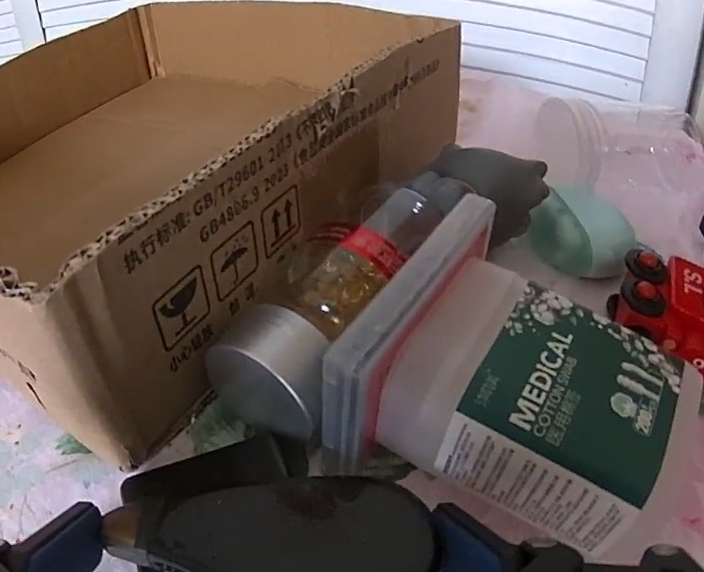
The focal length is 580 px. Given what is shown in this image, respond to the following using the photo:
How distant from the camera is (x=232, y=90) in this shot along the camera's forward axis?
1.201ft

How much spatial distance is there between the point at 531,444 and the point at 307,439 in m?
0.06

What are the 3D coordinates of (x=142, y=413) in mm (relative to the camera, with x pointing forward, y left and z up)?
(154, 60, -36)

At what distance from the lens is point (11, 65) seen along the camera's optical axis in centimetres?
30.2

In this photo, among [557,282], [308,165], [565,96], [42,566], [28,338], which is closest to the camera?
[42,566]

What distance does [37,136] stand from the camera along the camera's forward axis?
334mm

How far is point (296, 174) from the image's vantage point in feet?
0.61

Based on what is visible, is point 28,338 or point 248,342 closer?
point 28,338

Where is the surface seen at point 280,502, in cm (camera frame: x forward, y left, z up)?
(12.8, 1.6, -5.1)

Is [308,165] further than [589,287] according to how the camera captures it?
No

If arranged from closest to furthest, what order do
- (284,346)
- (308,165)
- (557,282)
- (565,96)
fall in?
(284,346) → (308,165) → (557,282) → (565,96)

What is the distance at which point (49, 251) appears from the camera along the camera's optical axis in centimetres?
23.4

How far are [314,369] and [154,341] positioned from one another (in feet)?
0.14

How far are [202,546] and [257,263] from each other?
93 millimetres

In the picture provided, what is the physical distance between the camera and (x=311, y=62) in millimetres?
337

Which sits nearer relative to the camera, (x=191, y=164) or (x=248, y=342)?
(x=248, y=342)

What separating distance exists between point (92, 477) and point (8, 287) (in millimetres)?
74

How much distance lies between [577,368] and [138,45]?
382mm

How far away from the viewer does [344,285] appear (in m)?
0.17

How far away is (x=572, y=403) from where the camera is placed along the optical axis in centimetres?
13.7

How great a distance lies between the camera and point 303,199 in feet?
0.64

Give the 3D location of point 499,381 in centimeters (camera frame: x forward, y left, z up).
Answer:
(14.1, -3.8, -2.3)

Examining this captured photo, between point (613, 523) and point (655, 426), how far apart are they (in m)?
0.03
